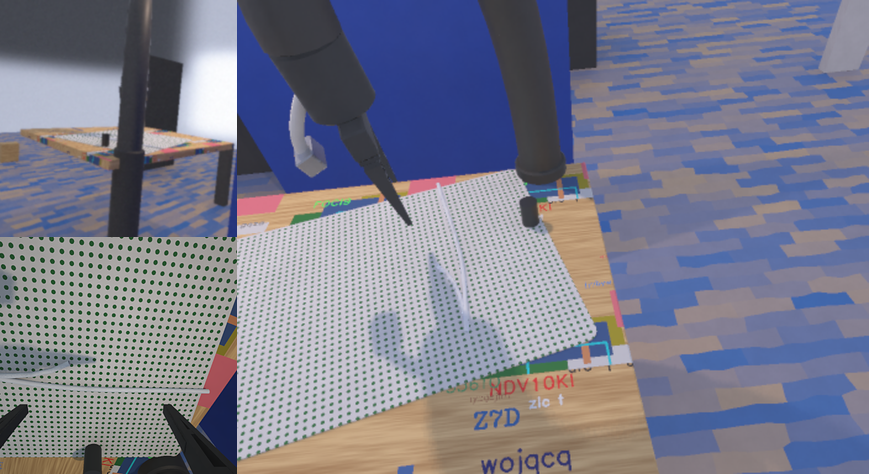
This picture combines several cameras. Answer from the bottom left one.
The cylinder near 93,460 sits nine inches from the camera.
The point at 148,280 lies at roughly seven inches from the camera.
Comparing how far the point at 37,372 and the point at 117,409 are from the camera, the nearer is the point at 37,372.
In camera coordinates, the point at 181,334 has a depth of eight inches.
In the comparison between the point at 71,382 and the point at 141,287, the closer to the camera is the point at 141,287.
